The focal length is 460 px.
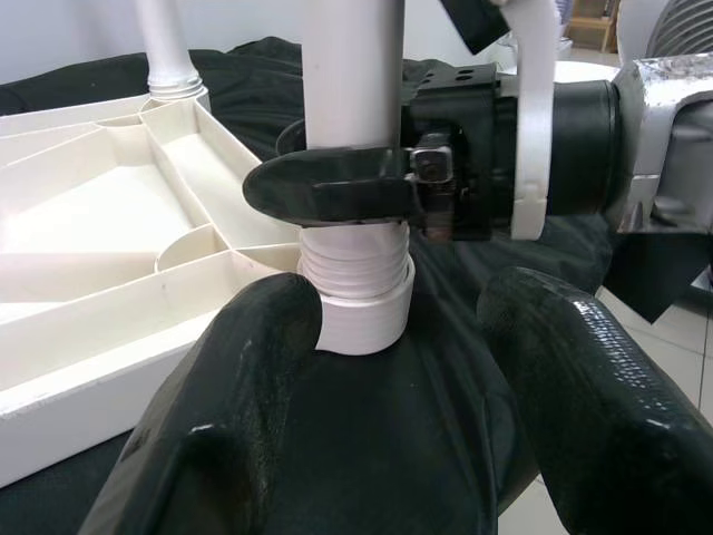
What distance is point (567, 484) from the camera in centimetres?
6.7

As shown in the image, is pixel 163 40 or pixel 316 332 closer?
pixel 316 332

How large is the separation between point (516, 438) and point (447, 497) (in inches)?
1.52

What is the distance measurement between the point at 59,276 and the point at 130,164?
0.14 m

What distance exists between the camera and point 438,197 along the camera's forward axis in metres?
0.15

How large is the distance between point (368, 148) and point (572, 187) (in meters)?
0.07

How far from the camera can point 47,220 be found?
26.1 centimetres

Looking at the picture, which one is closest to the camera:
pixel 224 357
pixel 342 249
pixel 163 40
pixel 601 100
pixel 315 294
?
pixel 224 357

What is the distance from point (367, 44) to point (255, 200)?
6.7 centimetres

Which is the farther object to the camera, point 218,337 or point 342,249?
point 342,249

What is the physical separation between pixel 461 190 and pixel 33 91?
43.0 centimetres

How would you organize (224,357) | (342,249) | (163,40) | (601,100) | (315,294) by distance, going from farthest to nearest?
(163,40) → (342,249) → (601,100) → (315,294) → (224,357)

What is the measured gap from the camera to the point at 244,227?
26.5cm

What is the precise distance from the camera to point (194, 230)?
20.5 centimetres

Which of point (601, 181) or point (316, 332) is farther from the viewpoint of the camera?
point (601, 181)

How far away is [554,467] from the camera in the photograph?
0.07 m

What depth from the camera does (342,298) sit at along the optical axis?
0.621 ft

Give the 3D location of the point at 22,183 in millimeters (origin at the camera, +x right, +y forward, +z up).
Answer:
(-201, 273, 48)

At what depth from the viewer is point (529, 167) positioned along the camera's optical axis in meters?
0.14

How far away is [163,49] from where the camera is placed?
0.35m

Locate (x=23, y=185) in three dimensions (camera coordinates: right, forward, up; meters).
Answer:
(-0.200, 0.273, 0.047)

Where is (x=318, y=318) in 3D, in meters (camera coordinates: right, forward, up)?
(-0.010, 0.108, -0.013)

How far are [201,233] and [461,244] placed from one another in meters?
0.14
